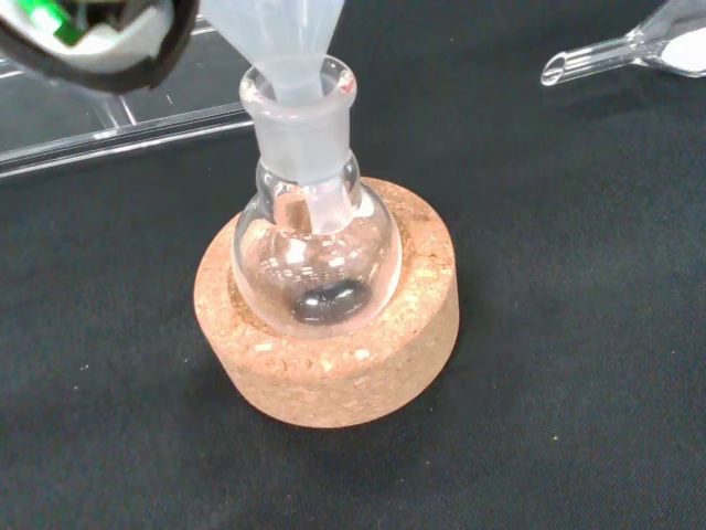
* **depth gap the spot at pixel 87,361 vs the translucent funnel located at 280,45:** 3.7in.
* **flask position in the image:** 316,258
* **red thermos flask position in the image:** No red thermos flask in this image.
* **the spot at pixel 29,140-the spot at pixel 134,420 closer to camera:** The spot at pixel 134,420.
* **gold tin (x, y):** Gold tin not found.
